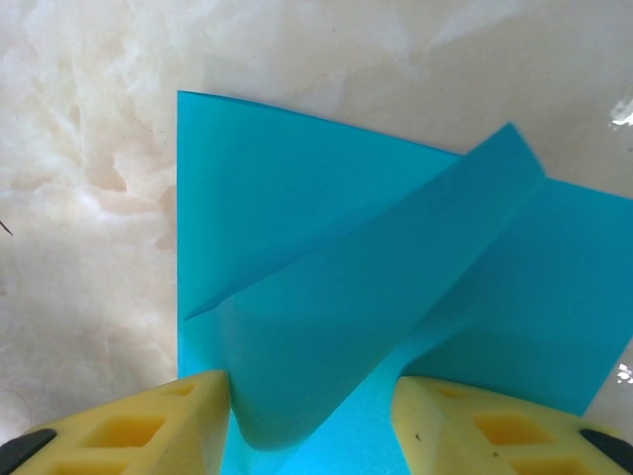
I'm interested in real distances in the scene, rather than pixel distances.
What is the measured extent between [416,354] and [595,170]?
0.048 m

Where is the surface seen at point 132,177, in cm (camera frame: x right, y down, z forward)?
(-4.9, -1.7, 10.2)

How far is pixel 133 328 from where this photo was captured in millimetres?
122

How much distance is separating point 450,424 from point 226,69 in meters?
0.081

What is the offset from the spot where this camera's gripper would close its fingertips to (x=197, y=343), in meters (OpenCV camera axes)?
(-0.033, -0.008, 0.012)

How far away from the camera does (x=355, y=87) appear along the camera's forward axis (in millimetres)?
74

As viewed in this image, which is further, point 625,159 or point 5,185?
point 5,185

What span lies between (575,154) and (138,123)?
0.093 meters

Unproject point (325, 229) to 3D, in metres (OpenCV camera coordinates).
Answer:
(0.002, -0.003, 0.081)

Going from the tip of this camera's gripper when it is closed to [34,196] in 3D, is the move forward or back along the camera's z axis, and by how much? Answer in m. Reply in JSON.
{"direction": "forward", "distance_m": 0.026}

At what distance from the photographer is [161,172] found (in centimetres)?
9.8

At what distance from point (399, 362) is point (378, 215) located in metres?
0.034

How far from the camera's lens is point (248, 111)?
8.1cm

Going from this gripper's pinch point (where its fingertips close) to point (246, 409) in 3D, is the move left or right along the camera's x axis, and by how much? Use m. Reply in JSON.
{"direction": "left", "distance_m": 0.018}

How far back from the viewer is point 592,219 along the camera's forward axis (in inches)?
2.57

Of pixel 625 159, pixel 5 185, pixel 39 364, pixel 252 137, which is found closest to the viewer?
pixel 625 159

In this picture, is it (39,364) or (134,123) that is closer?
(134,123)

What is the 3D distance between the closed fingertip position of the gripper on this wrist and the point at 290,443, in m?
0.022

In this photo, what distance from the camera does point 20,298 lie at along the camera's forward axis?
0.466ft

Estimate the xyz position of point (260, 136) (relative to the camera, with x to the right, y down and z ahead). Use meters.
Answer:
(-0.012, -0.022, 0.082)

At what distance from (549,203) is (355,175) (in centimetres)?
3.5

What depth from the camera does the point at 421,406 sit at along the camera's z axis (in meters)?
0.078

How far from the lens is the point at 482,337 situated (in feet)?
0.255

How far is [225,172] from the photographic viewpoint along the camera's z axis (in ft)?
0.287

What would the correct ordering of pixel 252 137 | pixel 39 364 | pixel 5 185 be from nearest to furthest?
pixel 252 137 < pixel 5 185 < pixel 39 364

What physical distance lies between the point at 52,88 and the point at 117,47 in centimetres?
2.6

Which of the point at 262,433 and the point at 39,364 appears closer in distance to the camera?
the point at 262,433
